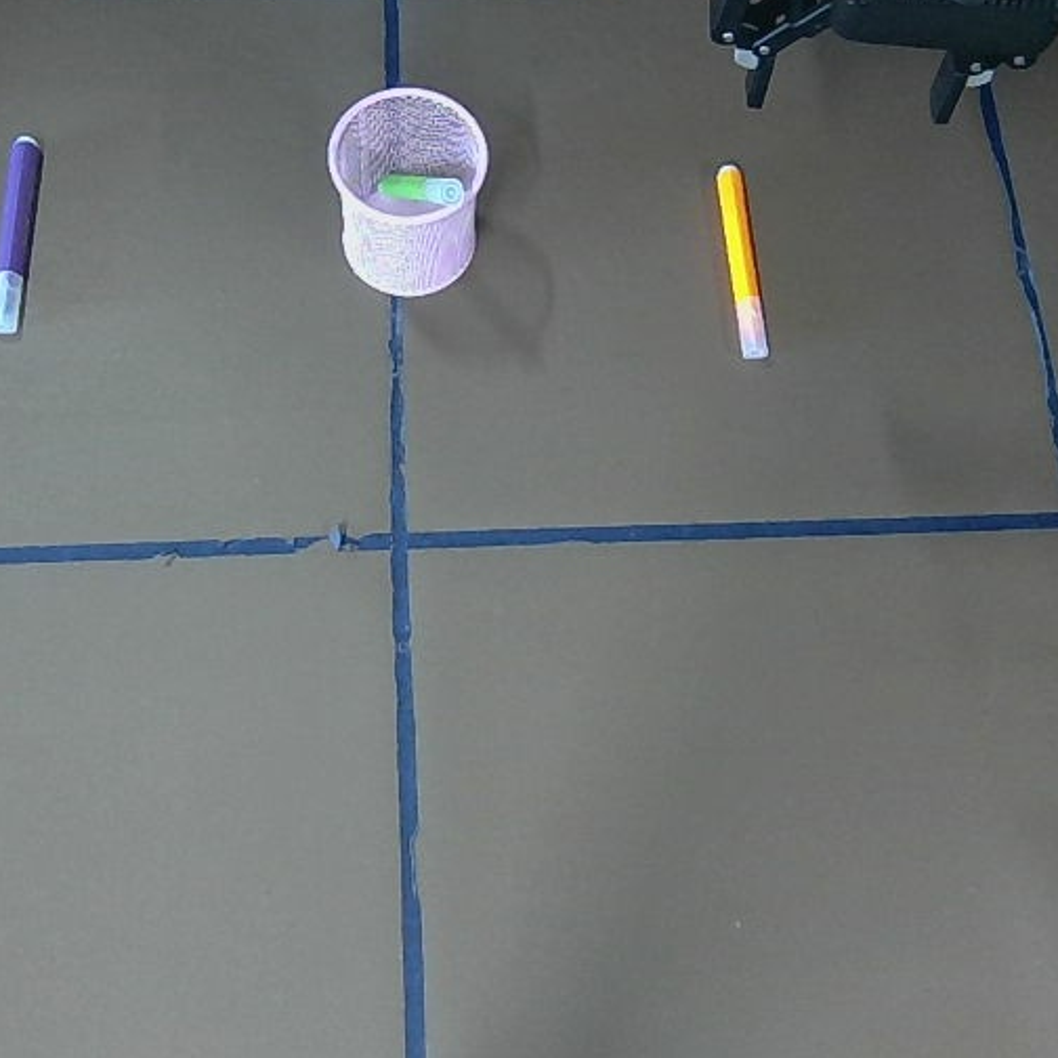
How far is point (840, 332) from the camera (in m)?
0.907
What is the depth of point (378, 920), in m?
0.750
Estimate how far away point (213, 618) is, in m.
0.812
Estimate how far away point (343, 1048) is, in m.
0.727
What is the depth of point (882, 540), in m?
0.848
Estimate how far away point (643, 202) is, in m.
0.932
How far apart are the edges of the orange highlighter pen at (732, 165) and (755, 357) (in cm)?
13.2
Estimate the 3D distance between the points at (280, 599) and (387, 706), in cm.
8.6
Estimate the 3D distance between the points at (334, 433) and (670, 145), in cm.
29.7
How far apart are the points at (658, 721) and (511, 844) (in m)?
0.105
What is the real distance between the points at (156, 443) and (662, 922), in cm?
38.9
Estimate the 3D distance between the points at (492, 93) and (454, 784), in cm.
44.7
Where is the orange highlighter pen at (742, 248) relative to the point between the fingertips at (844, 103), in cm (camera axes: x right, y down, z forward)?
-1.9, 5.6, 19.2
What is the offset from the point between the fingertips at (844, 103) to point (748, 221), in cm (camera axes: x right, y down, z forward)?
-1.4, 3.8, 20.0
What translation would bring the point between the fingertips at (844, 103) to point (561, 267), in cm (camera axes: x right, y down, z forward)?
-13.3, 6.8, 19.0
